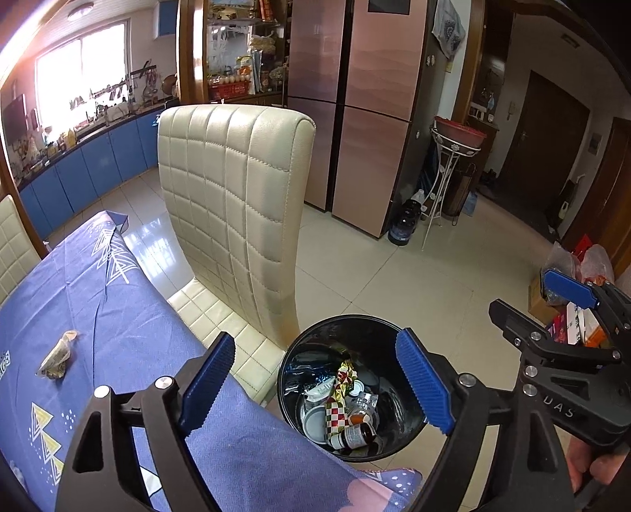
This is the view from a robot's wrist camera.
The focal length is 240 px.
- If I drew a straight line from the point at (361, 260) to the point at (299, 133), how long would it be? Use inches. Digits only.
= 49
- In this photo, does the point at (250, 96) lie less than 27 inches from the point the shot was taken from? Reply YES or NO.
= NO.
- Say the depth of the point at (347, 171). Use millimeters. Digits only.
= 1394
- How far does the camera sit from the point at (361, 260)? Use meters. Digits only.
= 1.43
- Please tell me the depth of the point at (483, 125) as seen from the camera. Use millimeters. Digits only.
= 1843
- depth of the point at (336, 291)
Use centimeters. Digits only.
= 127
